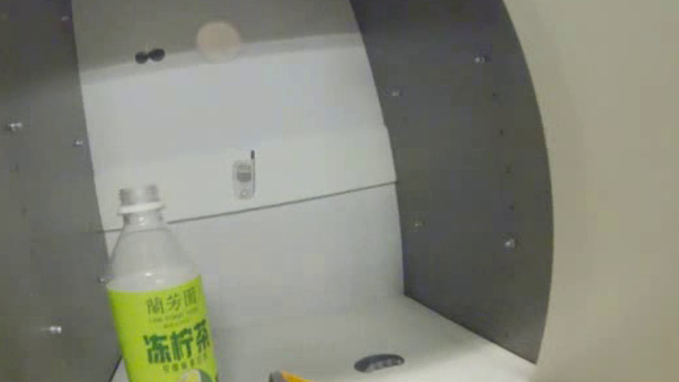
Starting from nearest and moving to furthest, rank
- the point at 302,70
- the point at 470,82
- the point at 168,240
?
the point at 168,240
the point at 470,82
the point at 302,70

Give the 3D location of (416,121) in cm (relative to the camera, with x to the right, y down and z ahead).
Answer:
(9.1, -8.4, 46.5)

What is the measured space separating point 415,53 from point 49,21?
385 millimetres

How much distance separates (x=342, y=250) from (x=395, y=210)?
91mm

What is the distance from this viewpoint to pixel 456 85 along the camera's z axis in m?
0.379

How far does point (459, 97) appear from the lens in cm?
38.2

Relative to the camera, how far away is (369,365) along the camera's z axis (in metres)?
0.385

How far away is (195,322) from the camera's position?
24.4cm

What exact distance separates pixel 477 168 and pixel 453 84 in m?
0.088

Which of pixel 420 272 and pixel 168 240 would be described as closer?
pixel 168 240

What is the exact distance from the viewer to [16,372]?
16.8 cm

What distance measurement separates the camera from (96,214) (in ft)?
1.348

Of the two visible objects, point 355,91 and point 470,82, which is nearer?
point 470,82

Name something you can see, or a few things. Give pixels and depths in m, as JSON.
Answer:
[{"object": "cabinet shelf", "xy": [444, 376], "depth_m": 0.345}]

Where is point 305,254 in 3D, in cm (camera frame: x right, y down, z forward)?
(-4.0, 8.8, 52.3)

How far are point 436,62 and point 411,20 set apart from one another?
60 millimetres

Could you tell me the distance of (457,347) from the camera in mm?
395

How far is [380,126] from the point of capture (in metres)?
0.542
